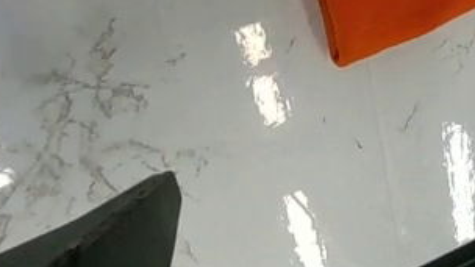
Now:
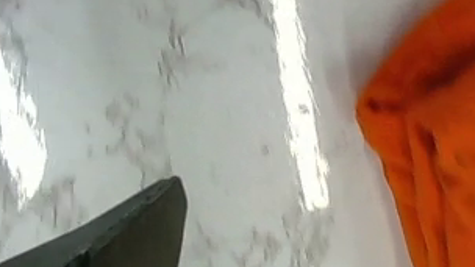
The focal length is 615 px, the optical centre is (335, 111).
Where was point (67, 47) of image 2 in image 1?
out of view
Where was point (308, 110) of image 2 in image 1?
out of view
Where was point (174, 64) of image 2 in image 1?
out of view
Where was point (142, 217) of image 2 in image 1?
on the gripper
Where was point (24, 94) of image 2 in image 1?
out of view
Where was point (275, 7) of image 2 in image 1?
out of view
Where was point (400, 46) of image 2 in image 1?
out of view
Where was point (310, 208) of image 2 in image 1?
out of view
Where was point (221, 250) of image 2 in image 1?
out of view
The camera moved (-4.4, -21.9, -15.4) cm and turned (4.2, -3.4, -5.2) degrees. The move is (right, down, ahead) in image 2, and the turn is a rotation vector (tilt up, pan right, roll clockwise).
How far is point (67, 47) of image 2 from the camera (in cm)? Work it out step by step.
Match in image 1: out of view, so can't triangulate
Estimated depth: about 20.7 cm
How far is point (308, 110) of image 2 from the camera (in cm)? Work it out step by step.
Match in image 1: out of view, so can't triangulate
Estimated depth: about 24.7 cm
